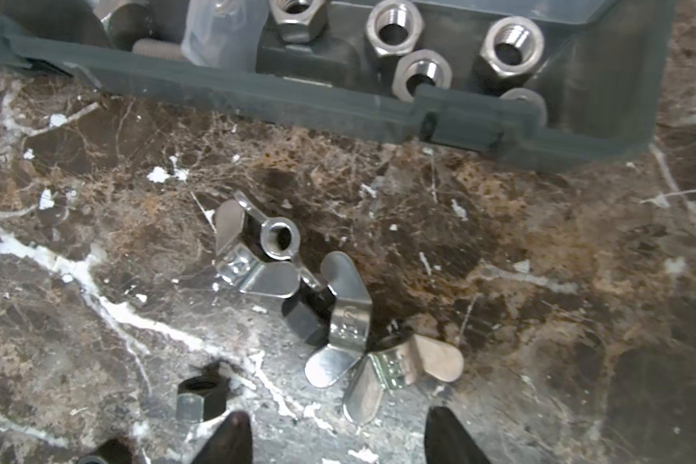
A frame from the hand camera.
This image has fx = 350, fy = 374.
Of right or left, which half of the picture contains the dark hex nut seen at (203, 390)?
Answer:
left
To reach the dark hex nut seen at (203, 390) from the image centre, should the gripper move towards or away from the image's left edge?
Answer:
towards
